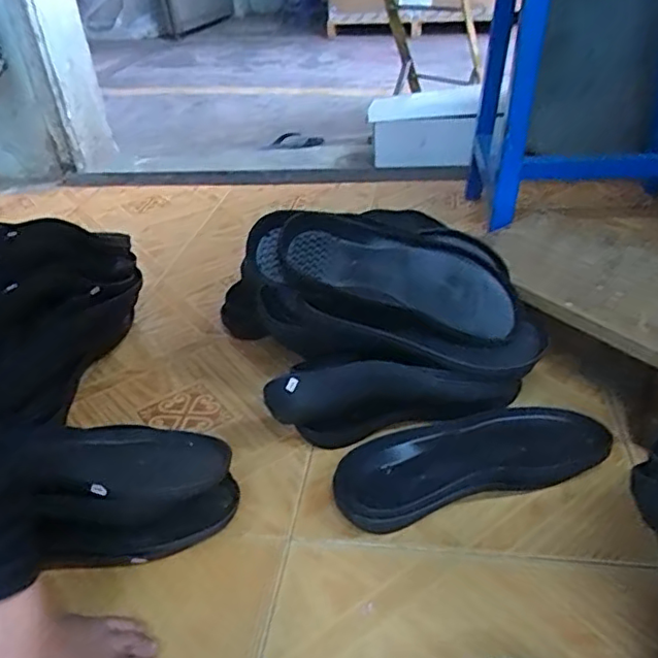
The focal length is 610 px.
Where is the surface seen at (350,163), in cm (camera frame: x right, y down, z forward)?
(4.3, -33.8, 125.2)

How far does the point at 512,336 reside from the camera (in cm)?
58.8

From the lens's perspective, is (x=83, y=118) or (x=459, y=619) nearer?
(x=459, y=619)

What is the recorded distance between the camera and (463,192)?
1.06 meters

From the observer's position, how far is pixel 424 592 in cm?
47.1

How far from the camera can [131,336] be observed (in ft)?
2.65

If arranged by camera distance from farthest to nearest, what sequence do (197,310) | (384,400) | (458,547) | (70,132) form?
(70,132)
(197,310)
(384,400)
(458,547)

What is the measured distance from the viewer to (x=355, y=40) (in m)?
2.63

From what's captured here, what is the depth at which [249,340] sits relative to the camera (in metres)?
0.78

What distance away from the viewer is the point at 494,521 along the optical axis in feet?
1.74

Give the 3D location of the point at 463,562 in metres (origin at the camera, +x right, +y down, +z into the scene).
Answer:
(0.107, 0.186, 0.488)

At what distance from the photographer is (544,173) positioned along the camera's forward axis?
0.99 m

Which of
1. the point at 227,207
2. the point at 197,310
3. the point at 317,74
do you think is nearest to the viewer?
the point at 197,310

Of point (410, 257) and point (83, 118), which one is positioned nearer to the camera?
point (410, 257)

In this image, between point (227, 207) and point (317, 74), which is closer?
point (227, 207)

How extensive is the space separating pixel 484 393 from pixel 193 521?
28.5 centimetres

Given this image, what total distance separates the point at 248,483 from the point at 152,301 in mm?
390

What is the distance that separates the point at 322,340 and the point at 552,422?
24.1 centimetres

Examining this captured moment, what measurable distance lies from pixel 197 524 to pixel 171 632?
3.34 inches

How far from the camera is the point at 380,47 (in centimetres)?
244.1

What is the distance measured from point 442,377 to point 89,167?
1.06 m

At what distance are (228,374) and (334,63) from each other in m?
2.18

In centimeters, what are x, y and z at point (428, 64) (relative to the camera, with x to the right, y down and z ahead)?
(37.1, -98.7, 228.5)
